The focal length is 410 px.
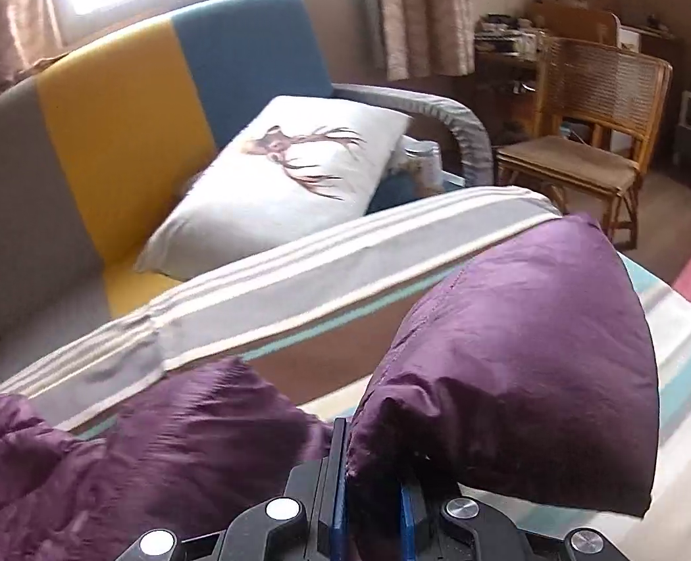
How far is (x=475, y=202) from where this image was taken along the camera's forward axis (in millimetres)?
395

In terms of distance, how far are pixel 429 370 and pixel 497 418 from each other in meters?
0.02

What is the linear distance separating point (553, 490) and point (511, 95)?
157.8cm

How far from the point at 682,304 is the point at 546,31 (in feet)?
5.34

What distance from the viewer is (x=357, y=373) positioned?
24.5 centimetres

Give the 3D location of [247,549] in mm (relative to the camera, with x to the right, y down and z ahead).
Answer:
(-18, 46, 59)

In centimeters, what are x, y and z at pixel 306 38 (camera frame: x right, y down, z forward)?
(-11.7, -68.1, 99.4)

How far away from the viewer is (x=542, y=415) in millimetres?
75

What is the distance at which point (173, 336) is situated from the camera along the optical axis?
0.945 ft

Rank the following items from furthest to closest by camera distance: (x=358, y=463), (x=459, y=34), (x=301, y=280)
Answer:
(x=459, y=34)
(x=301, y=280)
(x=358, y=463)

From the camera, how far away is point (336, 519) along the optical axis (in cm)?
7.0

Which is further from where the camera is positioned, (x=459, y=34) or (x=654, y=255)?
(x=459, y=34)

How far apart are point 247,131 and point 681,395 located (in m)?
0.78

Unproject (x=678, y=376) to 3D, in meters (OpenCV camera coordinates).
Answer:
(0.216, 0.055, 0.194)

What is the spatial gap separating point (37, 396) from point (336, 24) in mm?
1395

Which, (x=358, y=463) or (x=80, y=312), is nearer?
(x=358, y=463)

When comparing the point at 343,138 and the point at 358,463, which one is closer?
the point at 358,463

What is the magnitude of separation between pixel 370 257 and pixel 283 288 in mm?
76

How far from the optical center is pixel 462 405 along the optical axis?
0.262 ft

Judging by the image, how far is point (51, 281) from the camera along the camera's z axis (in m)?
0.82

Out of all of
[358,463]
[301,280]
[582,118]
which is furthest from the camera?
[582,118]

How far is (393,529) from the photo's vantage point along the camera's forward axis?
8.7cm

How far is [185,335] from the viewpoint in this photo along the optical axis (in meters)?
0.29
